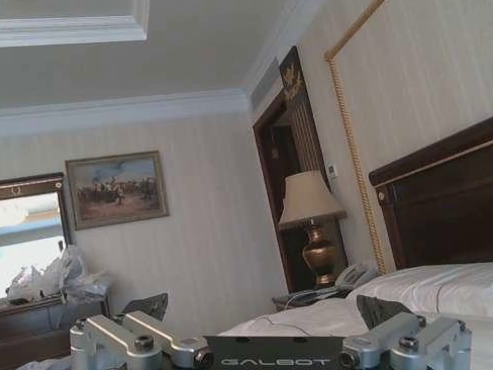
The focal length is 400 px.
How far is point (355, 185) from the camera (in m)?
2.38
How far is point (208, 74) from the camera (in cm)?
347.9
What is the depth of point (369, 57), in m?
2.07
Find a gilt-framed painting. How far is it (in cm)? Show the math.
Position in the image: (118, 188)
Edge pixels: (71, 195), (163, 181)
Size in the image = sqrt((163 - 71)^2 + (195 - 181)^2) = 93 px
Physical size: about 79.0 cm
Depth = focal length * physical size / size in the image = 400 * 79.0 / 93 = 339.8 cm
